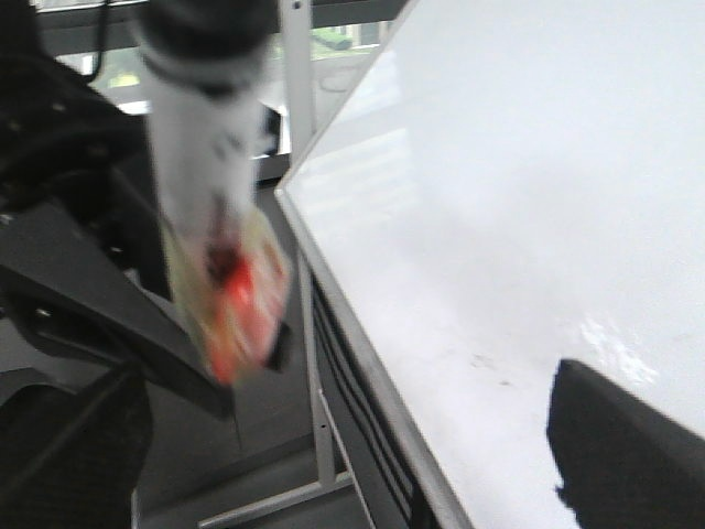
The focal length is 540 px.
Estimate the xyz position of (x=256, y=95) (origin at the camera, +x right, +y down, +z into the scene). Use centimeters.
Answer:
(-1.6, -2.5, 8.6)

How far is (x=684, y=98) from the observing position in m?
0.347

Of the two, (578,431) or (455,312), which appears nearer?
(578,431)

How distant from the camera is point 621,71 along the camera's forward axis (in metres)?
0.393

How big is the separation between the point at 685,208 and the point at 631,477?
293mm

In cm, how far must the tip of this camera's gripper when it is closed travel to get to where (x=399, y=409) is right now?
31.8

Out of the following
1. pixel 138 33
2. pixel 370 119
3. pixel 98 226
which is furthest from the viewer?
pixel 370 119

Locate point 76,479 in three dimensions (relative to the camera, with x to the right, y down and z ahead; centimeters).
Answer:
(-3.8, 3.1, 7.4)

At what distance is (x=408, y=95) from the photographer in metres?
0.605

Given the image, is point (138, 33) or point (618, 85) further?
point (618, 85)

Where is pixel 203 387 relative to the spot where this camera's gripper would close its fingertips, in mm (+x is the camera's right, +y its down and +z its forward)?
(-42, 5, 30)

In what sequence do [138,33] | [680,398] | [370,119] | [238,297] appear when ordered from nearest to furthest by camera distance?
[138,33] < [238,297] < [680,398] < [370,119]

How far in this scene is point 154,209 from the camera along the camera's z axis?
163 mm

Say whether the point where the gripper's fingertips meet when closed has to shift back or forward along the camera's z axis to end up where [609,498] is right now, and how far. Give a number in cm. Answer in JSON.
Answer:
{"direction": "back", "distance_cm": 3.5}

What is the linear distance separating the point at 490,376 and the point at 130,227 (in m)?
0.274

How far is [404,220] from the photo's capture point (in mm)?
519

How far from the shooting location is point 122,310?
0.143 metres

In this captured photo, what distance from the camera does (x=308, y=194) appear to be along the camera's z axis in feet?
2.276

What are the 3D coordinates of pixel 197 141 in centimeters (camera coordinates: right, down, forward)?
(-2.6, -1.9, 9.0)

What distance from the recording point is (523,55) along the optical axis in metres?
0.483

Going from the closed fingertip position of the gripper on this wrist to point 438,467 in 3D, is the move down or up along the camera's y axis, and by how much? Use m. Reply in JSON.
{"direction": "down", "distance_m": 0.116}

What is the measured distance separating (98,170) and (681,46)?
371mm

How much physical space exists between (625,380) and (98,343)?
0.275m

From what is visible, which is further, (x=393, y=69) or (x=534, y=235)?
(x=393, y=69)

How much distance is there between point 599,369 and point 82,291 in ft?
0.933

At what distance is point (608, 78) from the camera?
40.0cm

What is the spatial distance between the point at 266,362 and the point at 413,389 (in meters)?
0.310
